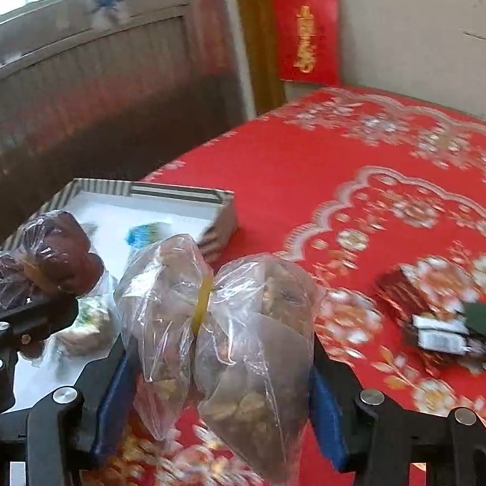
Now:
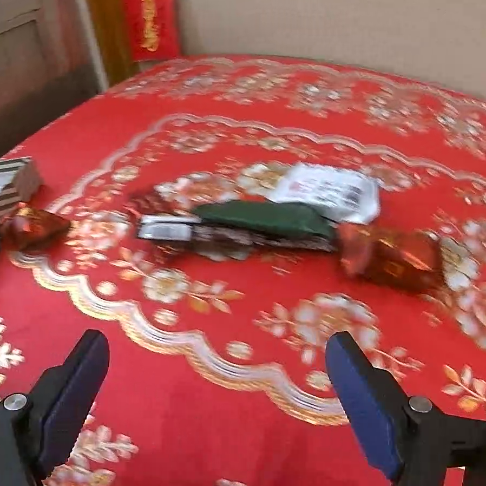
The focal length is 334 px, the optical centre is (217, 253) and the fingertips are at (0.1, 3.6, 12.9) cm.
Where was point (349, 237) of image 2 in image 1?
out of view
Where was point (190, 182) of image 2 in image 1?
[430, 269]
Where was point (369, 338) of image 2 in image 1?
out of view
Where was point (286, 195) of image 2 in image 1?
out of view
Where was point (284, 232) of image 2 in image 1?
out of view
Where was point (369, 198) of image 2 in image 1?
out of view
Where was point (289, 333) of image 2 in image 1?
out of view
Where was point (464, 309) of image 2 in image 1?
out of view
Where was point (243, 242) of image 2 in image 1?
out of view
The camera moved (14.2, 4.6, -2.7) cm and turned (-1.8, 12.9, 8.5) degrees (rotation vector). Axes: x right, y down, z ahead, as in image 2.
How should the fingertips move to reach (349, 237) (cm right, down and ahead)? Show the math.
Same point in image 1: out of view, so can't triangulate
Depth by eye: about 20.2 cm
Right of the camera: about 8.5 cm
Down from the camera: about -1.0 cm
Offset = (right, down, depth) - fingertips = (8.5, -1.0, 20.2) - (0.1, 3.6, 12.9) = (8.4, -4.6, 7.3) cm
Between the fingers? no
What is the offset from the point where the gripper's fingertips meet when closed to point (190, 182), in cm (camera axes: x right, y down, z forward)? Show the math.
Same point in image 1: (430, 269)
Lens distortion: too large to triangulate
Depth by eye: about 29.4 cm
Right of the camera: about -2.4 cm
Down from the camera: about -6.4 cm
Offset = (right, down, depth) - fingertips = (-2.4, -6.4, 29.4) - (0.1, 3.6, 12.9) = (-2.5, -10.0, 16.5) cm
Between the fingers? no
